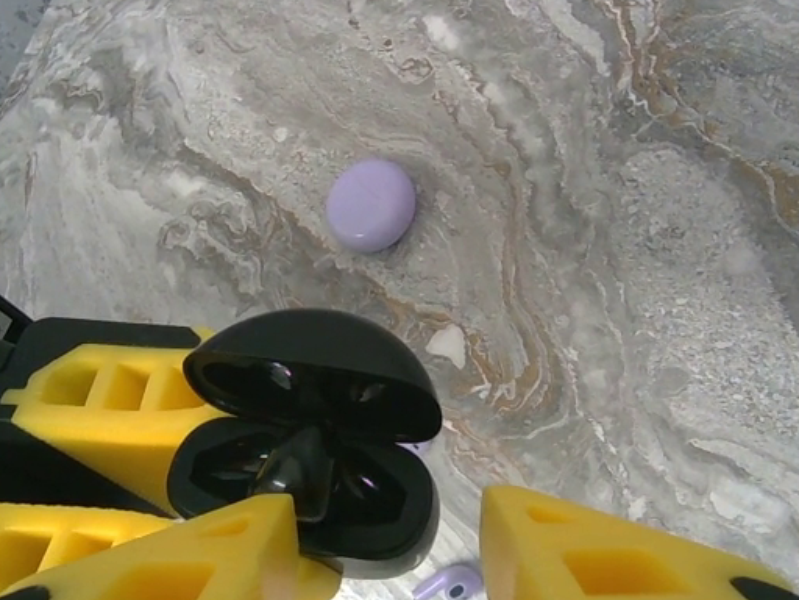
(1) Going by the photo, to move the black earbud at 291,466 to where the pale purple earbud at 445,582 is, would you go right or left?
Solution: right
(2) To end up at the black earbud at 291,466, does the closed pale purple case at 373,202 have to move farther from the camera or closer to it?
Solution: closer
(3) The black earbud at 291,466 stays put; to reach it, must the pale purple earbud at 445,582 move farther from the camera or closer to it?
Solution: closer
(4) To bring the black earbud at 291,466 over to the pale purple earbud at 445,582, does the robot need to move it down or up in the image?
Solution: down
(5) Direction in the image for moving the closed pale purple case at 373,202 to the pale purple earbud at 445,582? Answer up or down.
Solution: down
